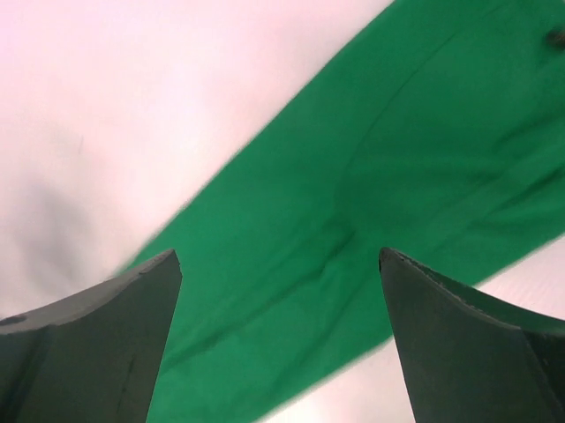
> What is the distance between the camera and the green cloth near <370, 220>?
30.5 centimetres
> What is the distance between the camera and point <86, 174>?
38.3 centimetres
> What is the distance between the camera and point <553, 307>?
27.9 centimetres
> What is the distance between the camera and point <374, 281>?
30.9 centimetres
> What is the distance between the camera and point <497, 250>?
28.1 centimetres
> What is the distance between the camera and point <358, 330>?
31.8 centimetres
